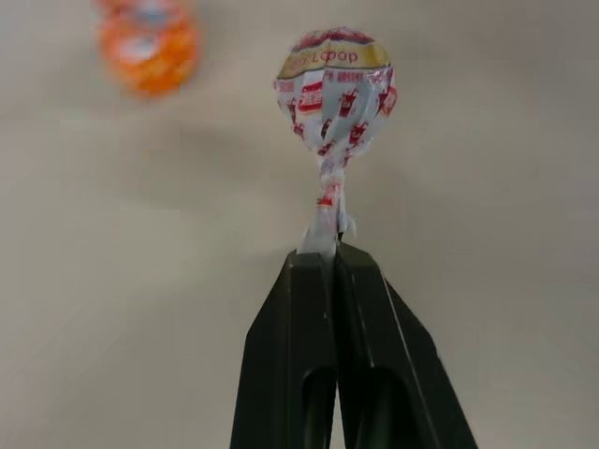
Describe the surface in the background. It is a plain, pale greyish-beige surface.
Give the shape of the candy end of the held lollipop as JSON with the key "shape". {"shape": "round"}
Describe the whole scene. A black two-fingered gripper holds a wrapped lollipop by its stick end, with the round candy pointing away from the gripper. The wrapper is white with red and yellow printing. A blurry orange wrapped item lies at the upper left on a plain pale surface.
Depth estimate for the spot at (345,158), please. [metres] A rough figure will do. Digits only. 0.11
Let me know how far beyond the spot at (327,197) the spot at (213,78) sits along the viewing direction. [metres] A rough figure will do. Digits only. 0.04
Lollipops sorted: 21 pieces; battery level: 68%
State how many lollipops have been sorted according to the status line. 21 pieces have been sorted.
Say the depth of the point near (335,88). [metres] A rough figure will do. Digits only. 0.10
